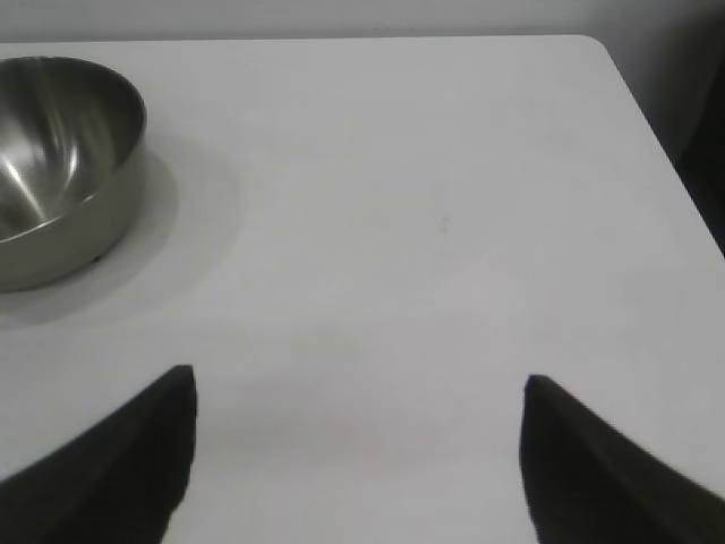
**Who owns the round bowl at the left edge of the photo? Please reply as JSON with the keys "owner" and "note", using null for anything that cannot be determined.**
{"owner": null, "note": "The owner cannot be determined from the photo."}

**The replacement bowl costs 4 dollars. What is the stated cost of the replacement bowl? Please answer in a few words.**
4 dollars

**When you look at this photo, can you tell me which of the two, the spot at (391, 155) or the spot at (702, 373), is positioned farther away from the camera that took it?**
the spot at (391, 155)

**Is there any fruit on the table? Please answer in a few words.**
No, there is none.

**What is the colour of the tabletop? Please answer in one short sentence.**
The tabletop is white.

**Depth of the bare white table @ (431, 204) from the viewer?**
about 47.7 cm

